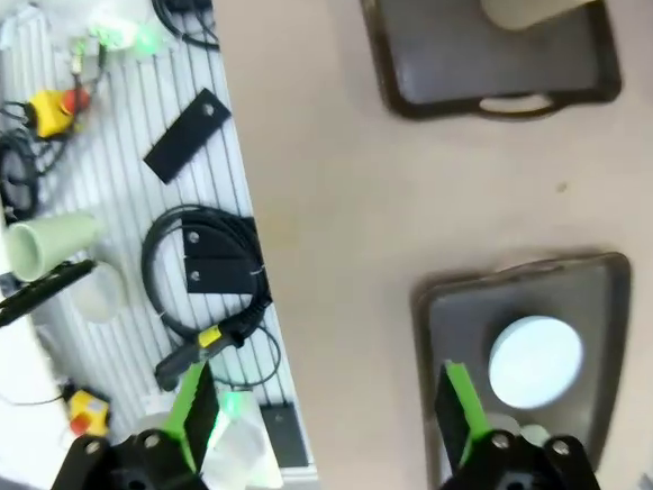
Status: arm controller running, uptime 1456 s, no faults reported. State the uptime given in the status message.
1456 s
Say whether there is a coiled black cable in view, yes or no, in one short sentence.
Yes, there is a coiled black cable in view.
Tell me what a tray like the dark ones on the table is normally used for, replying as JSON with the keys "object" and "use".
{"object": "tray", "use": "carrying or serving food, drinks and dishes"}
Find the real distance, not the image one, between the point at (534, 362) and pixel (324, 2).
The point at (534, 362) and pixel (324, 2) are 46.1 centimetres apart.
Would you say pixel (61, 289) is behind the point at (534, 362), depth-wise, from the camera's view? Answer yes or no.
yes
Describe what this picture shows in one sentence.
A robot gripper with black and green fingers hovers over a beige tabletop holding two dark trays, beside a ribbed metal surface cluttered with black cables, a pale green cup and yellow-and-red devices.
